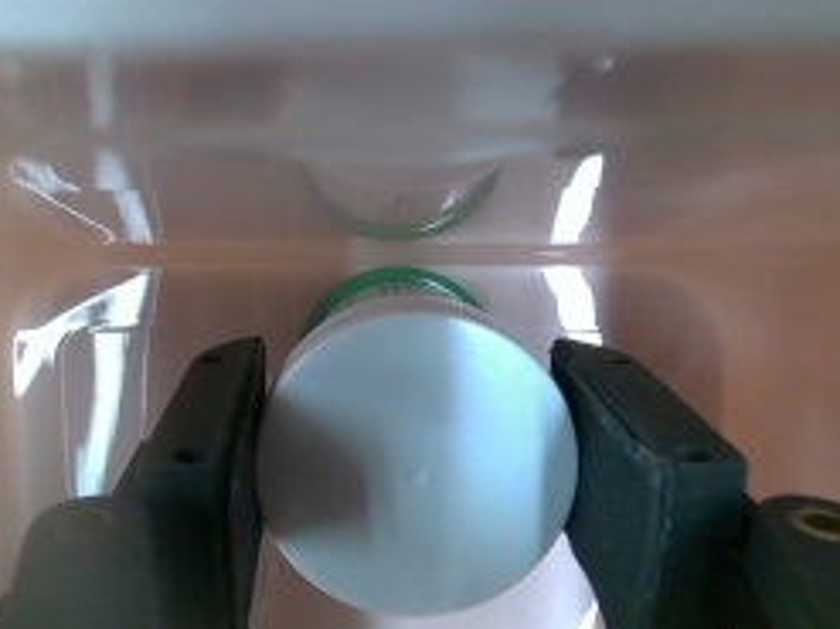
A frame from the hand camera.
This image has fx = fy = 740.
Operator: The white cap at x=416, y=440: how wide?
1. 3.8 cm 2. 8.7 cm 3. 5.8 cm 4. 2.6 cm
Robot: 1.
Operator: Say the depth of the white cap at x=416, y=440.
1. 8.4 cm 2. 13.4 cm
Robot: 1.
